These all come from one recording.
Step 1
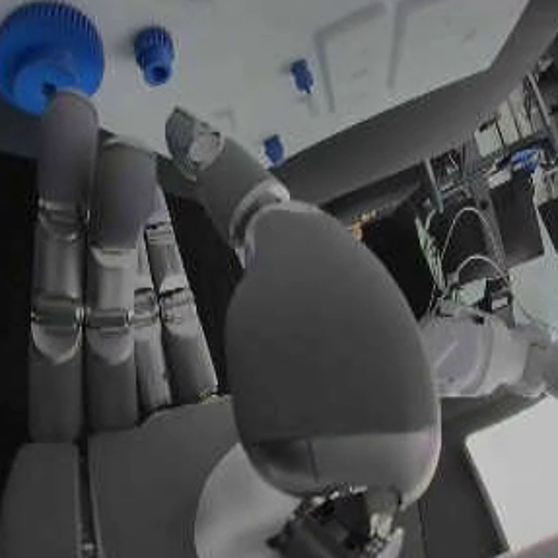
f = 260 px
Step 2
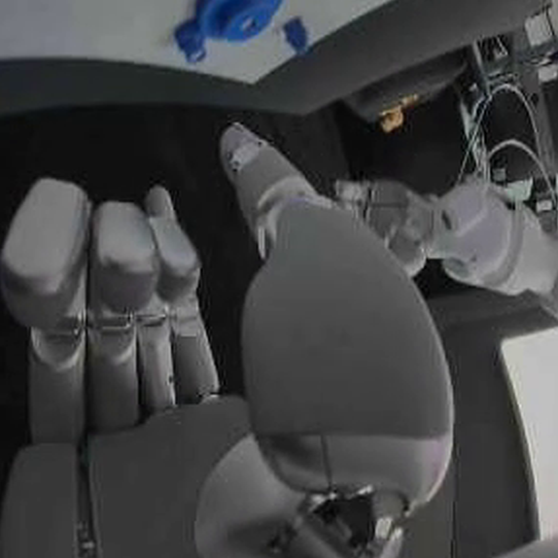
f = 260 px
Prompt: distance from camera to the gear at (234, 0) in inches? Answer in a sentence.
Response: From the lens, the gear at (234, 0) is about 4.6 inches away.

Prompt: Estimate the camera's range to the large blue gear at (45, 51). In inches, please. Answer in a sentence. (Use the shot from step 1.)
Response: The picture puts the large blue gear at (45, 51) at a depth of 2.6 inches.

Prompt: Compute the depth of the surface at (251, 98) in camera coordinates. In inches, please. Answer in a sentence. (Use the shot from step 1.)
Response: Measured from the camera, the surface at (251, 98) is 7.6 inches away.

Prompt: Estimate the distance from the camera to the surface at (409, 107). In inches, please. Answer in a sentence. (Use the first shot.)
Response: The picture puts the surface at (409, 107) at a depth of 12.0 inches.

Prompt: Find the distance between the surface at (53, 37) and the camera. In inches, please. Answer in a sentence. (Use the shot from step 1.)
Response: The picture puts the surface at (53, 37) at a depth of 2.6 inches.

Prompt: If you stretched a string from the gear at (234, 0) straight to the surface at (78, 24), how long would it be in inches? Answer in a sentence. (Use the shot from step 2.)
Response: The vector from the gear at (234, 0) to the surface at (78, 24) has a length of 3.6 inches.

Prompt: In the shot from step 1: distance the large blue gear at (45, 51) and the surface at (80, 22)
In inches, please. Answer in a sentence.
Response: The 3D distance between the large blue gear at (45, 51) and the surface at (80, 22) comes to 0.8 inches.

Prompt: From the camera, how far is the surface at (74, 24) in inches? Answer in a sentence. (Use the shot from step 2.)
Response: The surface at (74, 24) appears at a camera distance of 3.3 inches.

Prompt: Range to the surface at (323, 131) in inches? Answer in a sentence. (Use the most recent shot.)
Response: The distance between the lens and the surface at (323, 131) is 79.7 inches.

